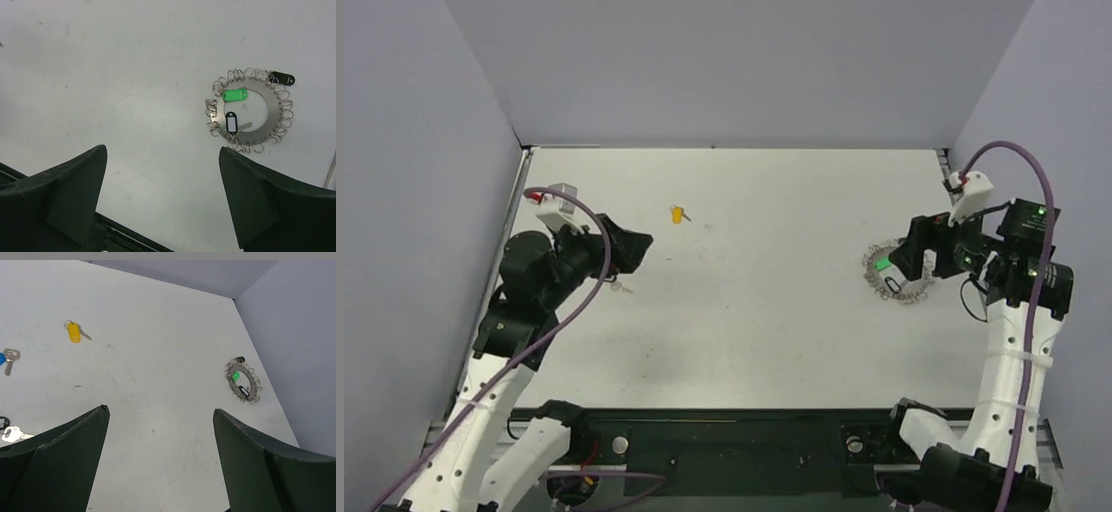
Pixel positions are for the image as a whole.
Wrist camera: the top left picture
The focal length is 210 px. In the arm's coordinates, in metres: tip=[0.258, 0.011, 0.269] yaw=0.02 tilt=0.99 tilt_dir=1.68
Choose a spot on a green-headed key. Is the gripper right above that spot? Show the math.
Green-headed key: at (235, 95)
Going straight down, the gripper lands at: (183, 150)
Gap right in the image ≈ 0.103 m
Gap up in the image ≈ 0.110 m
Image right, in the arm's axes = (cos(yaw), sin(yaw)) = (cos(0.02), sin(0.02)) = (1.000, 0.020)
Image up, in the arm's axes = (-sin(yaw), cos(yaw)) = (-0.020, 1.000)
Move = gap right × image right + gap up × image up = 0.103 × (1.000, 0.020) + 0.110 × (-0.020, 1.000) = (0.101, 0.112) m
New position = tip + move = (0.258, 0.011) + (0.101, 0.112) = (0.359, 0.123) m
Distance to move = √(0.101² + 0.112²) = 0.151 m
Lined up (within 0.02 m)? 0.151 ≥ 0.02, so no
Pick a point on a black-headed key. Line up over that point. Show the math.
Black-headed key: at (231, 123)
Going straight down, the gripper lands at: (183, 150)
Gap right in the image ≈ 0.096 m
Gap up in the image ≈ 0.054 m
Image right, in the arm's axes = (cos(yaw), sin(yaw)) = (cos(0.02), sin(0.02)) = (1.000, 0.020)
Image up, in the arm's axes = (-sin(yaw), cos(yaw)) = (-0.020, 1.000)
Move = gap right × image right + gap up × image up = 0.096 × (1.000, 0.020) + 0.054 × (-0.020, 1.000) = (0.095, 0.056) m
New position = tip + move = (0.258, 0.011) + (0.095, 0.056) = (0.353, 0.067) m
Distance to move = √(0.095² + 0.056²) = 0.110 m
Lined up already (within 0.02 m)? 0.110 ≥ 0.02, so no
